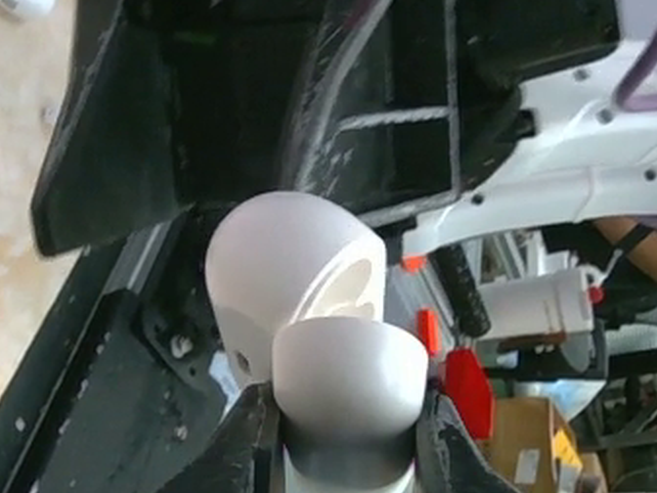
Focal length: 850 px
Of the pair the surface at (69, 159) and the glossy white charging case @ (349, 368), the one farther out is the surface at (69, 159).
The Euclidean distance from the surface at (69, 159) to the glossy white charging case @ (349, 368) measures 10 cm.
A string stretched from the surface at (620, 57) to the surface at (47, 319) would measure 31 cm.
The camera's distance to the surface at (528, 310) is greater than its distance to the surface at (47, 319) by 71 cm.
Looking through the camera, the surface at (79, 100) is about 19 cm away.
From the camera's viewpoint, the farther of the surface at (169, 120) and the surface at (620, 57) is the surface at (620, 57).
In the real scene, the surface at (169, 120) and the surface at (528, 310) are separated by 98 cm, point to point.
